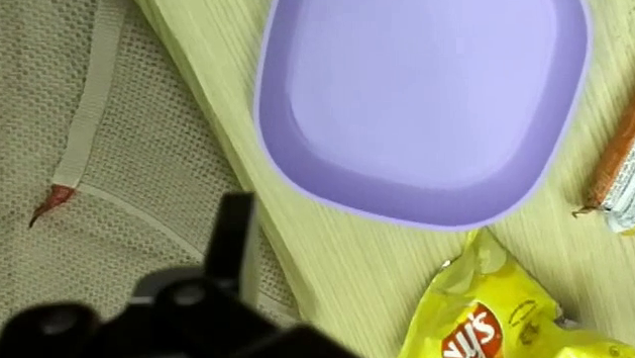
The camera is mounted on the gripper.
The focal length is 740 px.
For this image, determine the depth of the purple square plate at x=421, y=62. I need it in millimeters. ~449 millimeters
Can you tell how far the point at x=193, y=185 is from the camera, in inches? ~19.2 inches
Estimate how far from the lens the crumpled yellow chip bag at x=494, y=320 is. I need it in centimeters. ~47.8 centimeters
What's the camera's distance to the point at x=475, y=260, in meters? ~0.489 meters
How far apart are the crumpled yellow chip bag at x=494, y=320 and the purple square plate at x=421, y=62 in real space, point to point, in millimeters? ~171 millimeters
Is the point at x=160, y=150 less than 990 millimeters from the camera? Yes
